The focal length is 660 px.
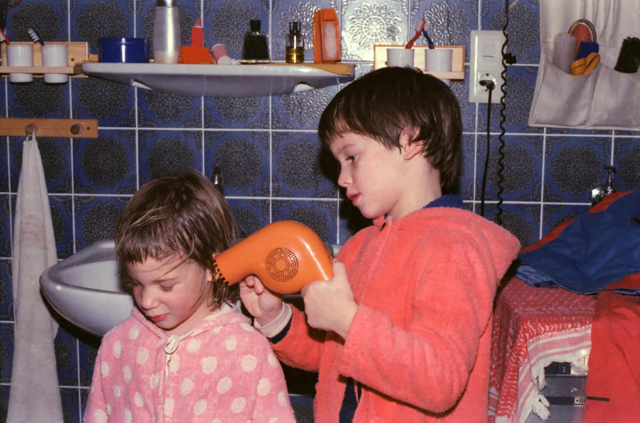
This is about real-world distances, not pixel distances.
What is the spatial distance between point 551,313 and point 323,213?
0.81m

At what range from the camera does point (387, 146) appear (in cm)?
113

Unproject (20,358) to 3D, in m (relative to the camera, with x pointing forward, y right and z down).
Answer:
(2.11, -0.95, 0.47)

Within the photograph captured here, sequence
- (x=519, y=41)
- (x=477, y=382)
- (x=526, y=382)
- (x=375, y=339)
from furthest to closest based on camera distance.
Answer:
(x=519, y=41) > (x=526, y=382) > (x=477, y=382) > (x=375, y=339)

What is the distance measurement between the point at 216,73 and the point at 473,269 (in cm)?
111

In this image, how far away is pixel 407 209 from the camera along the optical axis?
1.19m

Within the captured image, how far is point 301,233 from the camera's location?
1.12m

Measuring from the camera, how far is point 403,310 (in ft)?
3.58

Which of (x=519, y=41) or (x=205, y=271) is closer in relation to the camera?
(x=205, y=271)

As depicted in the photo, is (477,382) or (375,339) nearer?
(375,339)

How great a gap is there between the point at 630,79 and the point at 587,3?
10.6 inches

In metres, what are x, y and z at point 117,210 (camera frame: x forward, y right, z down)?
(2.16, -0.66, 0.00)

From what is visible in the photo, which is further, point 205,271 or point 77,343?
point 77,343

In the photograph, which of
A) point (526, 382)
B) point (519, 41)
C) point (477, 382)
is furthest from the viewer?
point (519, 41)

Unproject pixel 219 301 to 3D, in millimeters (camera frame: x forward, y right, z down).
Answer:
(1323, -200, 180)

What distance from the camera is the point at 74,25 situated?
2059 mm

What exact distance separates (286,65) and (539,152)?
2.74 ft

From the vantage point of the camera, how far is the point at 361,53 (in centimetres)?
204

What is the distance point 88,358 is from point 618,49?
6.48ft

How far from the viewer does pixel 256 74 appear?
1.87 meters

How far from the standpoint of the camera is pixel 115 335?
1325mm

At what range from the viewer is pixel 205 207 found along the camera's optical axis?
130 cm

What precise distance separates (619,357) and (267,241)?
2.86 ft
